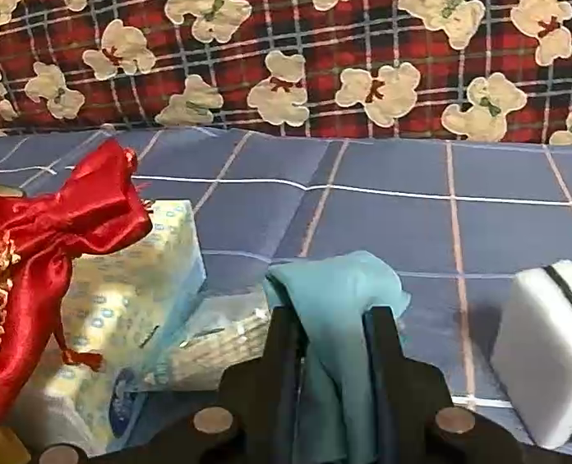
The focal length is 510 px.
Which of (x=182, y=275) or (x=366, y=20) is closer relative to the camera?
(x=182, y=275)

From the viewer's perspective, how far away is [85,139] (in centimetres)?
48.8

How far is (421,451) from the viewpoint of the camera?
0.246 feet

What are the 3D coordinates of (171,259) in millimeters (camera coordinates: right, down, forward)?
(-54, 13, 233)

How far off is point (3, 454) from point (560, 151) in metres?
0.446

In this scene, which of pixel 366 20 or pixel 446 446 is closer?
pixel 446 446

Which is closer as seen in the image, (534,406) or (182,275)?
(534,406)

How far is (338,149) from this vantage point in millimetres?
423

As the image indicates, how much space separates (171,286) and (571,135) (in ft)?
1.244

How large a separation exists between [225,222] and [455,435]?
0.275 metres

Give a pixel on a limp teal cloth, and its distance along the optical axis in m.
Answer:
(338, 366), 0.101 m

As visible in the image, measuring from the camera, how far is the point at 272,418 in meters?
0.084

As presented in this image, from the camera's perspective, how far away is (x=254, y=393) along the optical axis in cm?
9.1

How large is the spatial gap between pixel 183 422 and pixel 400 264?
0.716ft

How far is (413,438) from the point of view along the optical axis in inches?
3.05

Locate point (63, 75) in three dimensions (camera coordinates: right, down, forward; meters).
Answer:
(-0.232, -0.155, 0.468)

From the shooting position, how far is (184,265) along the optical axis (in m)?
0.247

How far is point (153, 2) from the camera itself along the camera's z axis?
40.6 centimetres
